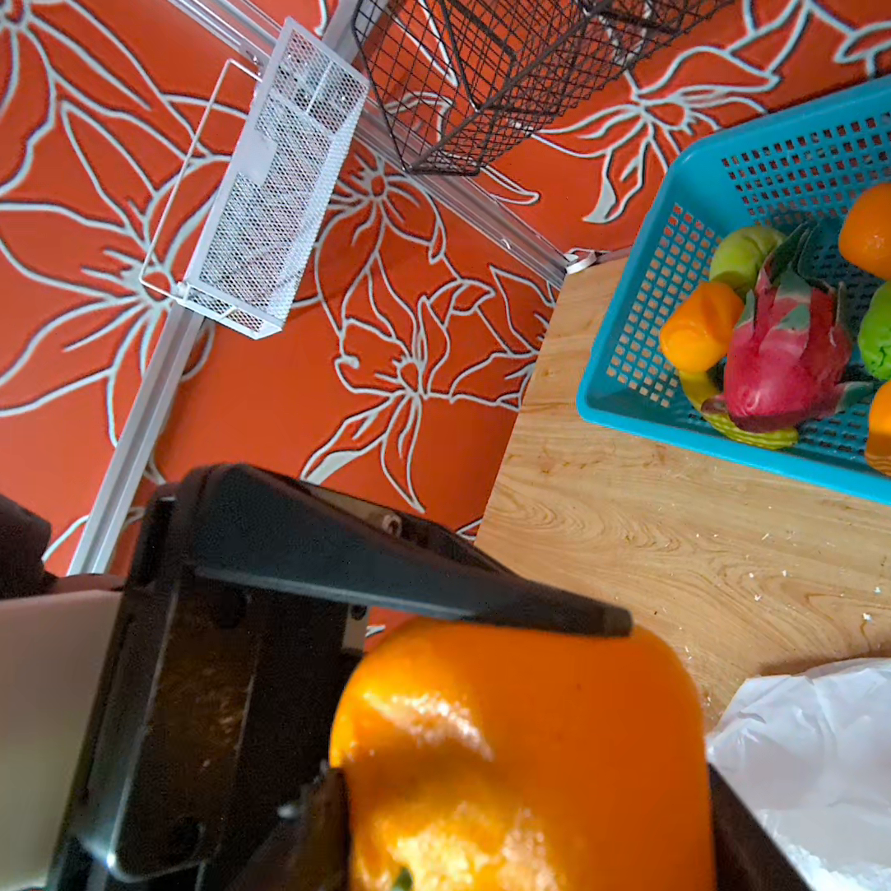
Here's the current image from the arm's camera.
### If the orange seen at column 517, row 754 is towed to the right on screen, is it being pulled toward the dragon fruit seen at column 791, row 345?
yes

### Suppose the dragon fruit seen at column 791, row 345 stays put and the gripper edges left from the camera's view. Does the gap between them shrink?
no

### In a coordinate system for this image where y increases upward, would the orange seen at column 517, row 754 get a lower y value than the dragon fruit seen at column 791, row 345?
yes

